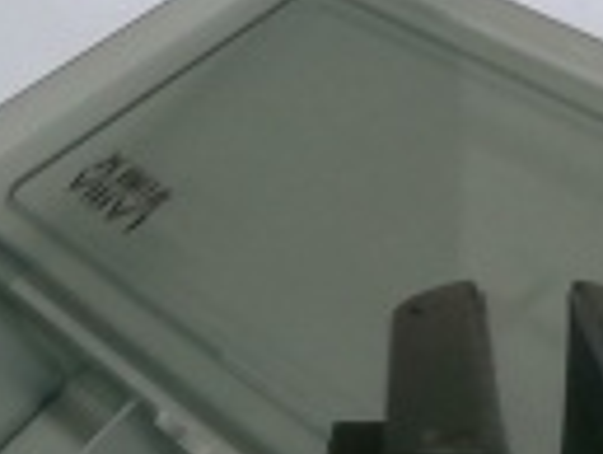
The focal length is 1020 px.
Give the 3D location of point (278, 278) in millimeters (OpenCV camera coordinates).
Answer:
(-5, 13, 243)

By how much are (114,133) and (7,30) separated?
0.215ft

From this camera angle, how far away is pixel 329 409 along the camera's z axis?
21.5cm

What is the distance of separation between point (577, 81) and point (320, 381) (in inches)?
4.13

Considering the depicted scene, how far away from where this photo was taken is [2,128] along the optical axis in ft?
0.98

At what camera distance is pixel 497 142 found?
0.25 meters

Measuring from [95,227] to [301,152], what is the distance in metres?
0.06

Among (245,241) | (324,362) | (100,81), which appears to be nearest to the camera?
(324,362)

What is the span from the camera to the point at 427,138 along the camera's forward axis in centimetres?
26.0

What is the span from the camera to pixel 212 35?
0.998ft

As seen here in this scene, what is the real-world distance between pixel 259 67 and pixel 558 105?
0.279 ft

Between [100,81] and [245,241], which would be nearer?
[245,241]

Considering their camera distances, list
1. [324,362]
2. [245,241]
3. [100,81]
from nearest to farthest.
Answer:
1. [324,362]
2. [245,241]
3. [100,81]

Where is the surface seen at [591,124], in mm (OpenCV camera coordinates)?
(73, -26, 249)

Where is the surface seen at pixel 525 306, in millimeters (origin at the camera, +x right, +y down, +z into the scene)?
(50, 18, 222)

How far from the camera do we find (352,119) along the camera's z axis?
0.27 meters

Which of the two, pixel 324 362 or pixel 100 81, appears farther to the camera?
pixel 100 81

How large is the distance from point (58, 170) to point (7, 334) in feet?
0.25

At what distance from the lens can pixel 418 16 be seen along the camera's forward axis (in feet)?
0.95

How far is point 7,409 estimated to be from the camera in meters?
0.23

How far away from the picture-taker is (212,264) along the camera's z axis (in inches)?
9.84

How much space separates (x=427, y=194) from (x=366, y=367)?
0.165 feet
